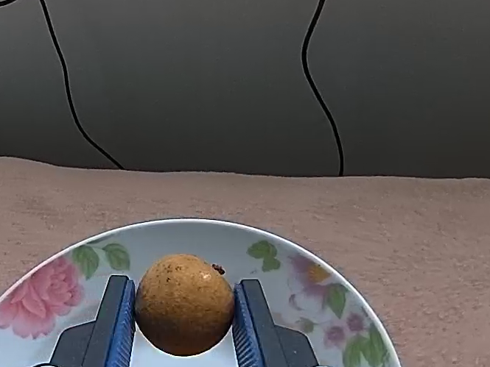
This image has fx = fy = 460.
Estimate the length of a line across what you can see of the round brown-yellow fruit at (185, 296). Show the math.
Real size ≈ 2.7 cm
Endpoints: (179, 356), (190, 254)
Size in the image = sqrt((190 - 179)^2 + (356 - 254)^2) = 103 px
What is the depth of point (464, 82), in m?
0.305
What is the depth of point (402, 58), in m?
0.309
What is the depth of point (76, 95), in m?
0.428
